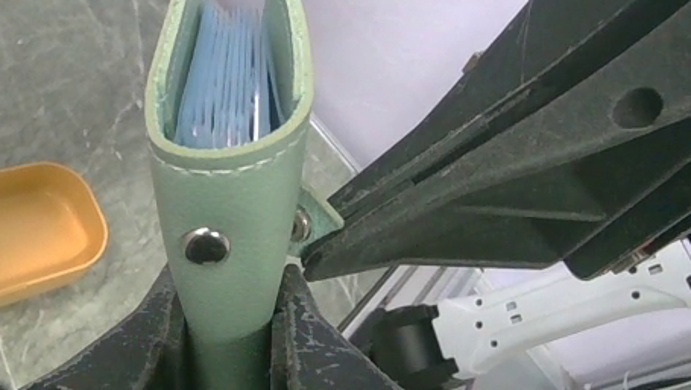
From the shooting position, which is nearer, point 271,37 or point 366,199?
point 271,37

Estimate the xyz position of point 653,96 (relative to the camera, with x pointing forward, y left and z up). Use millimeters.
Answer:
(141, -62, 20)

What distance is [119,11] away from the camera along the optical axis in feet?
2.404

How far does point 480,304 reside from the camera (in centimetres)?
56.0

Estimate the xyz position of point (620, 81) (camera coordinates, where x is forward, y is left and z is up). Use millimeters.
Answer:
(141, -56, 23)

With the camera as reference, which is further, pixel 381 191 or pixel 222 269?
pixel 381 191

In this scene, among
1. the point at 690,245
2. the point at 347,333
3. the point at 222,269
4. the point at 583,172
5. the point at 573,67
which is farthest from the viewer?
the point at 347,333

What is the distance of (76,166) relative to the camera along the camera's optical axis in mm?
601

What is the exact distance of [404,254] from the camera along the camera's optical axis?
166 mm

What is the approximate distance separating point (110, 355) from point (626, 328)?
0.834 metres

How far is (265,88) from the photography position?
103mm

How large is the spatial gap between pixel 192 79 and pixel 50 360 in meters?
0.477

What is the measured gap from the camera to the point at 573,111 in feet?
0.470

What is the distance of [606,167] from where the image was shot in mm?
168

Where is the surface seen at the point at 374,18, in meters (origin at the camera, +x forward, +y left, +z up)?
(0.797, -0.033, 0.212)

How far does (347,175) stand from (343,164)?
1.6 cm

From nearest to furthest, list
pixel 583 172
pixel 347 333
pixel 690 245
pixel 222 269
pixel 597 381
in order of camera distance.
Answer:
pixel 222 269 → pixel 583 172 → pixel 690 245 → pixel 347 333 → pixel 597 381

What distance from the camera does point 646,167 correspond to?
163 mm

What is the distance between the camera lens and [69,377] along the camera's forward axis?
0.077 metres

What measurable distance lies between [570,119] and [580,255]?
0.194ft

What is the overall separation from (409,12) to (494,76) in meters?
0.649

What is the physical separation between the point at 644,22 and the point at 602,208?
0.050 m

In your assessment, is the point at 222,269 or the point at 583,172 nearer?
the point at 222,269
